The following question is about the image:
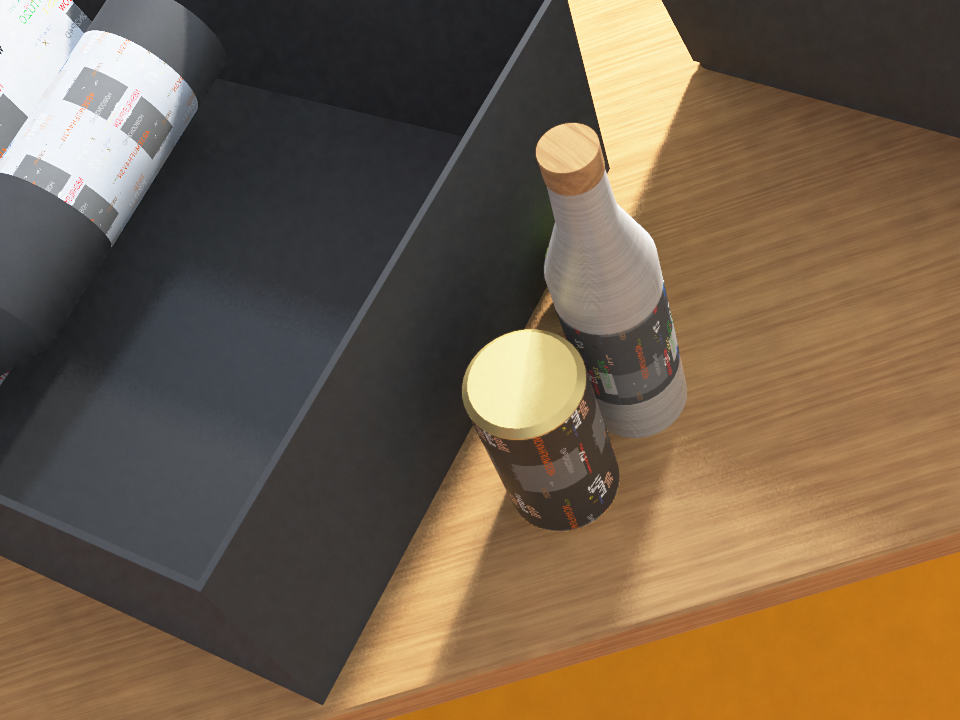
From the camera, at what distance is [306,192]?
970 mm

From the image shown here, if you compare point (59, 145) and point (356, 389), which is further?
point (59, 145)

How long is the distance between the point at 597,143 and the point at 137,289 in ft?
1.469

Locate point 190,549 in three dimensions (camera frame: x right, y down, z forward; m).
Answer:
(-0.179, 0.117, 0.836)

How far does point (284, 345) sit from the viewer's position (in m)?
0.902

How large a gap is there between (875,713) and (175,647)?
917mm

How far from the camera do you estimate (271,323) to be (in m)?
0.914

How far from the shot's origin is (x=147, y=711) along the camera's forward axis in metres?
0.789

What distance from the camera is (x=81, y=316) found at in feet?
3.146

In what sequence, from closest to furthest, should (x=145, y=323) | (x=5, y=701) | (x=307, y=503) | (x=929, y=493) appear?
(x=307, y=503), (x=929, y=493), (x=5, y=701), (x=145, y=323)

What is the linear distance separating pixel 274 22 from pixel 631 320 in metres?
0.395

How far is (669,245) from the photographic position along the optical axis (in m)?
0.873

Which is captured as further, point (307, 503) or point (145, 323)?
point (145, 323)

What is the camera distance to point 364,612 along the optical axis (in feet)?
2.553

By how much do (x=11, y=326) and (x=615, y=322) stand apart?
381 millimetres

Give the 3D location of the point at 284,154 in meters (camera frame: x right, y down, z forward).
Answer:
(-0.143, -0.151, 0.995)

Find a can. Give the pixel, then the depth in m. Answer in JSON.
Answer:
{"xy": [542, 429], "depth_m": 0.685}

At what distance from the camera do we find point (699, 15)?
86.1cm
